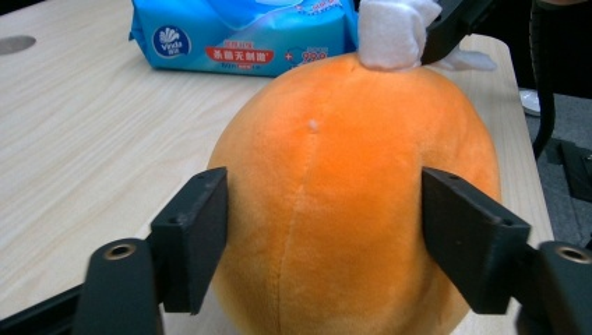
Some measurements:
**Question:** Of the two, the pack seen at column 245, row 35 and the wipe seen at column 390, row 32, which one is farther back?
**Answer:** the pack

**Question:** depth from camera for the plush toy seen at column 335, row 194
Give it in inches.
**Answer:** 3.1 in

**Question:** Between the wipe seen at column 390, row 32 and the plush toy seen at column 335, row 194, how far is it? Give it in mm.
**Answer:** 70 mm

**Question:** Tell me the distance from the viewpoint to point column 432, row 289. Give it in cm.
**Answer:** 8.3 cm

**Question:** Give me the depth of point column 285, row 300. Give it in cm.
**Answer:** 7.6 cm

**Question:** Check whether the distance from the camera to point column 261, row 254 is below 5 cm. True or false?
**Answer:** false

